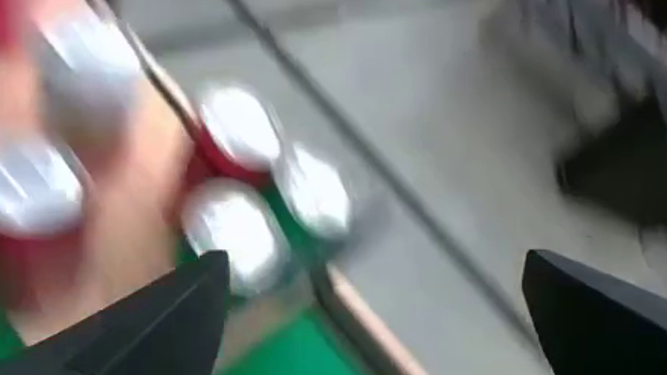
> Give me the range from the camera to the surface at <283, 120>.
approximately 1.77 m
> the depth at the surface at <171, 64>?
approximately 1.69 m
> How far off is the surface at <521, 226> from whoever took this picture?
approximately 2.00 m
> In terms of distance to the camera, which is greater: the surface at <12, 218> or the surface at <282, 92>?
the surface at <282, 92>
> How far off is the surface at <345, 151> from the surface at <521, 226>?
approximately 0.81 m
